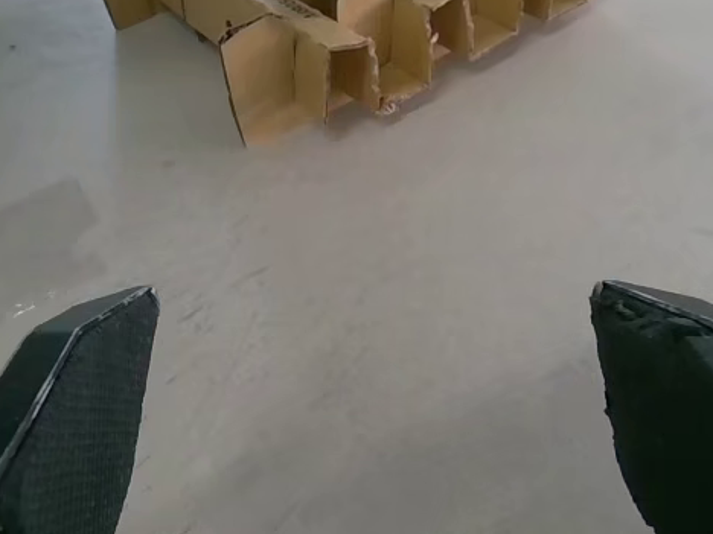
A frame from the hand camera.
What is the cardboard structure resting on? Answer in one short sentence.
It is resting on a smooth, light grey surface.
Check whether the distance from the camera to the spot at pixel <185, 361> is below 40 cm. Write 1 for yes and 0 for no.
1
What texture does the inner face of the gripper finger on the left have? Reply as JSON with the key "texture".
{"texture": "fine grid-like ridges"}
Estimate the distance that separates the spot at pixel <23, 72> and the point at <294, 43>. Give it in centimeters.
15.5 cm
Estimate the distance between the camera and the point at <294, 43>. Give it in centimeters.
21.0 cm
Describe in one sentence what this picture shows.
Two dark gripper fingers are open over a mostly bare, pale grey surface, with a brown cardboard structure of open compartments at the top.
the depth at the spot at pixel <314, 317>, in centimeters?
17.2 cm
